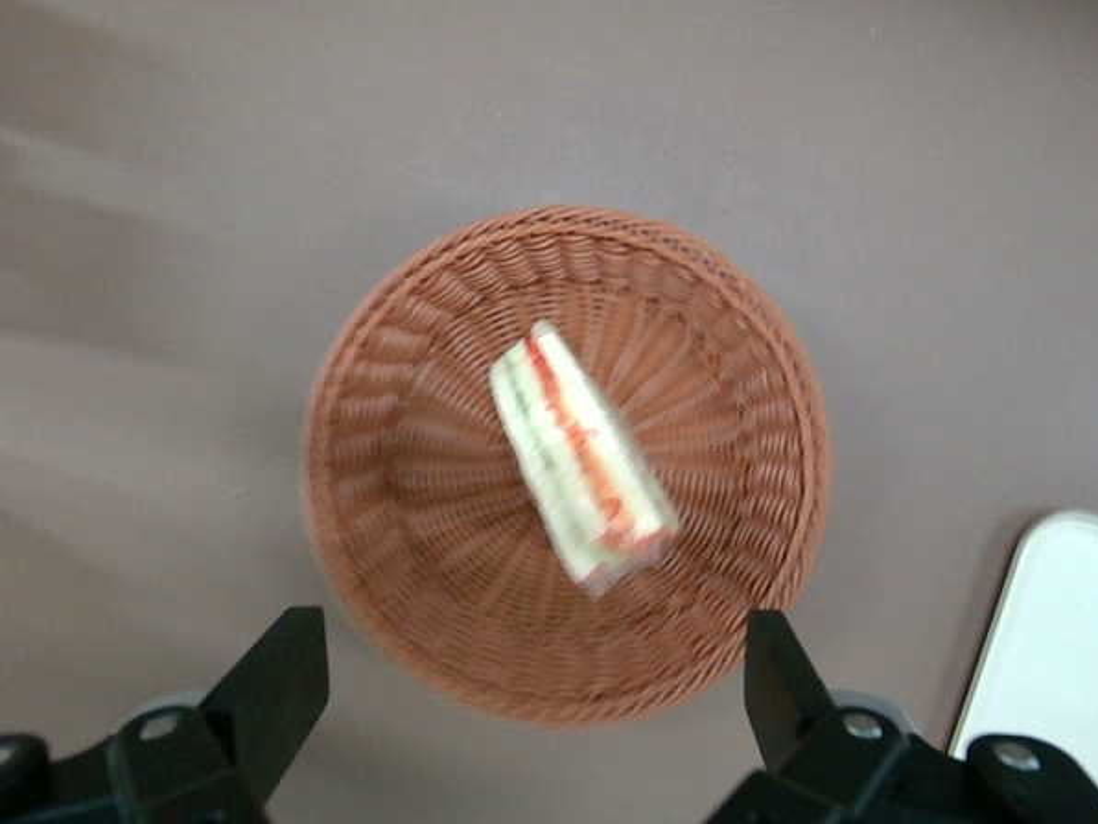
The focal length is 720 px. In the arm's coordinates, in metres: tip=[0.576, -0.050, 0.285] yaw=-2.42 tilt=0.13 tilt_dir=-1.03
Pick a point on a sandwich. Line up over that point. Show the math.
Sandwich: at (581, 463)
Going straight down, the gripper lands at: (558, 485)
Offset right in the image ≈ 0.011 m
Offset up in the image ≈ 0.010 m
Image right, in the arm's axes = (cos(yaw), sin(yaw)) = (cos(-2.42), sin(-2.42)) = (-0.751, -0.661)
Image up, in the arm's axes = (-sin(yaw), cos(yaw)) = (0.661, -0.751)
Move = offset right * image right + offset up * image up = 0.011 * (-0.751, -0.661) + 0.010 * (0.661, -0.751) = (-0.002, -0.015) m
Target = tip + move = (0.576, -0.050) + (-0.002, -0.015) = (0.574, -0.065) m
Distance to move = sqrt((-0.002)^2 + (-0.015)^2) = 0.015 m
Already lined up (within 0.02 m)? 0.015 < 0.02, so yes
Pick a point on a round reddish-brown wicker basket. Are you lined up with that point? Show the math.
Round reddish-brown wicker basket: at (404, 494)
Going straight down, the gripper lands at: (558, 485)
Offset right in the image ≈ -0.098 m
Offset up in the image ≈ -0.022 m
Image right, in the arm's axes = (cos(yaw), sin(yaw)) = (cos(-2.42), sin(-2.42)) = (-0.751, -0.661)
Image up, in the arm's axes = (-sin(yaw), cos(yaw)) = (0.661, -0.751)
Move = offset right * image right + offset up * image up = -0.098 * (-0.751, -0.661) + (-0.022) * (0.661, -0.751) = (0.059, 0.081) m
Target = tip + move = (0.576, -0.050) + (0.059, 0.081) = (0.635, 0.031) m
Distance to move = sqrt(0.059^2 + 0.081^2) = 0.100 m
Lined up (within 0.02 m)? 0.100 >= 0.02, so no
